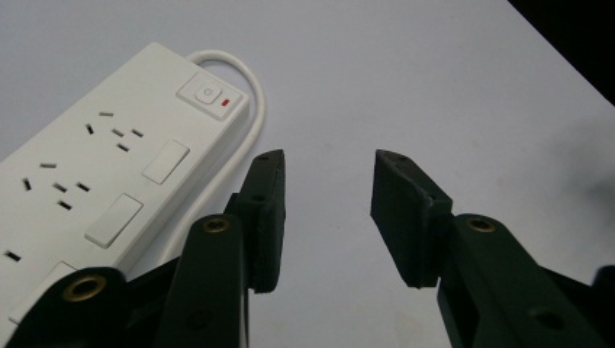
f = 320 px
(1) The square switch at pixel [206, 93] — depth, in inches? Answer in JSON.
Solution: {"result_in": 8.7}
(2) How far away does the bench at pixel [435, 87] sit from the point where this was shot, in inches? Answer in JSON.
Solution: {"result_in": 12.7}
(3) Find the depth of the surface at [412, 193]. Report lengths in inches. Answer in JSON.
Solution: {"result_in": 3.3}
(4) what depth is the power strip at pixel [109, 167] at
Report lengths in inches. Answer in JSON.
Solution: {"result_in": 7.3}
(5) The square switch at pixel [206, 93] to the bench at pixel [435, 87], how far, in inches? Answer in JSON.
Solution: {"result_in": 9.0}
